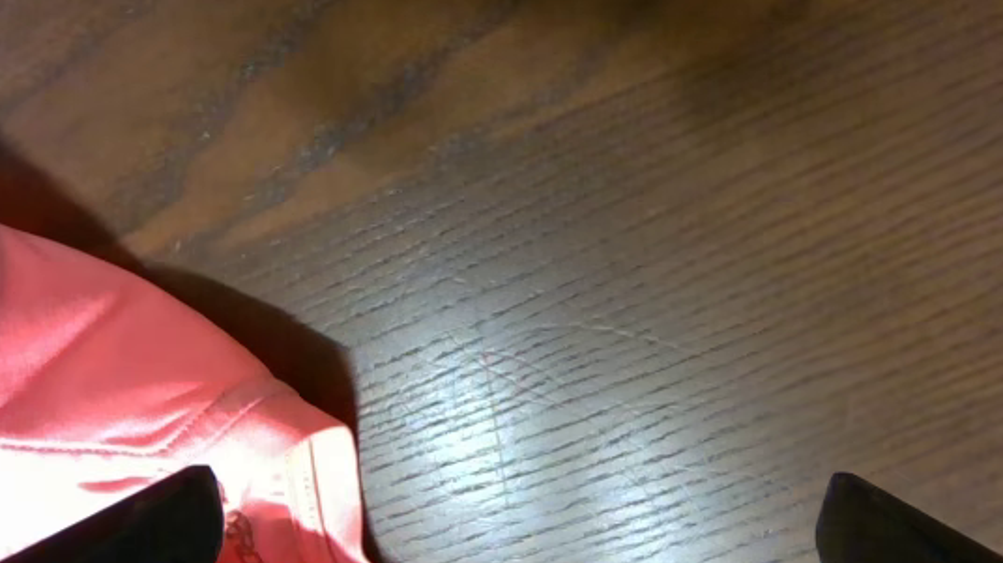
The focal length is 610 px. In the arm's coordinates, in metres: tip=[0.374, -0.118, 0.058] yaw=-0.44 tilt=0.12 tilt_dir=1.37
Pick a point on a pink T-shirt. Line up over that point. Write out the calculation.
Pink T-shirt: pixel (94, 389)
Spot straight below the gripper: (527, 349)
Offset right in the image ≈ -0.099 m
Offset up in the image ≈ 0.000 m
Image right, in the arm's axes = (cos(yaw), sin(yaw)) = (cos(-0.44), sin(-0.44)) = (0.905, -0.426)
Image up, in the arm's axes = (-sin(yaw), cos(yaw)) = (0.426, 0.905)
Move = offset right × image right + offset up × image up = -0.099 × (0.905, -0.426) + 0.000 × (0.426, 0.905) = (-0.090, 0.042) m
Target = tip + move = (0.374, -0.118) + (-0.090, 0.042) = (0.284, -0.076) m
Distance to move = √((-0.090)² + 0.042²) = 0.099 m
Lined up before the move (within 0.02 m)? 0.099 ≥ 0.02, so no
